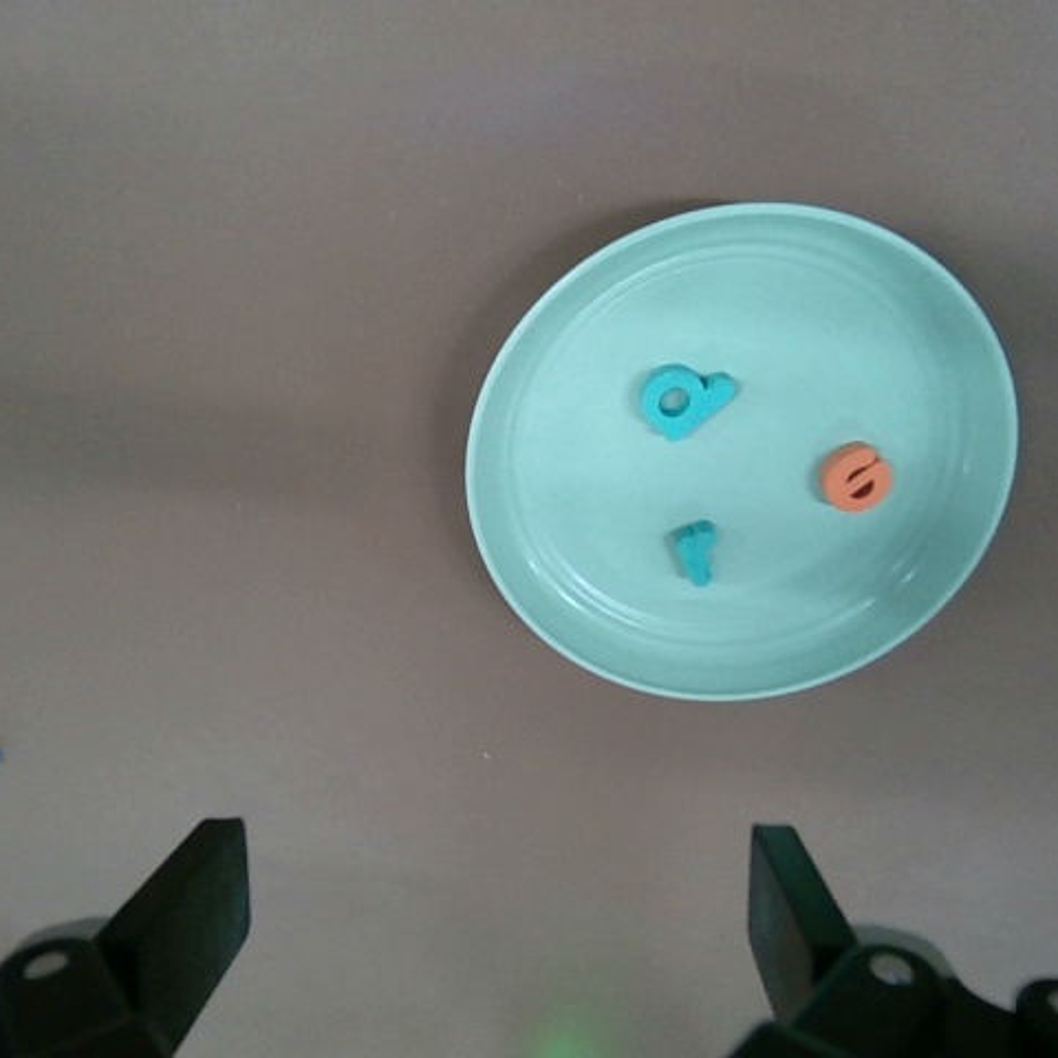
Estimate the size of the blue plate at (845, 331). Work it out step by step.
Physical size ≈ 19.5 cm
Edge pixels: (468, 452), (1015, 452)
Size in the image = 1015 - 468 = 547 px
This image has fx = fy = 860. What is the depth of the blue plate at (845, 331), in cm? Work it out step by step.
Distance from the camera = focal length · physical size / size in the image = 860 · 19.5 / 547 = 30.7 cm
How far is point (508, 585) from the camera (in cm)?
33.7
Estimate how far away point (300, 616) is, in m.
0.381
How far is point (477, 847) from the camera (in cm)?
44.7
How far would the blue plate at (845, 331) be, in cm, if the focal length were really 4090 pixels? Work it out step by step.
Distance from the camera = focal length · physical size / size in the image = 4090 · 19.5 / 547 = 145.8 cm
